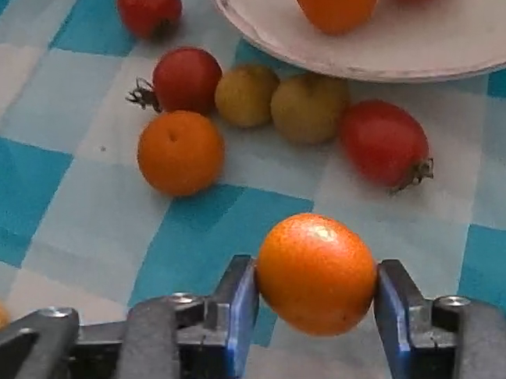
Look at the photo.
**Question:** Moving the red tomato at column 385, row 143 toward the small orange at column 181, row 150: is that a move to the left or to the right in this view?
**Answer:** left

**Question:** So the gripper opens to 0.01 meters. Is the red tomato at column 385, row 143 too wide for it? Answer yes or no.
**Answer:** yes

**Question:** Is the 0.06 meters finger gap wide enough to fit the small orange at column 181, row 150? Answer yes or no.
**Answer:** yes

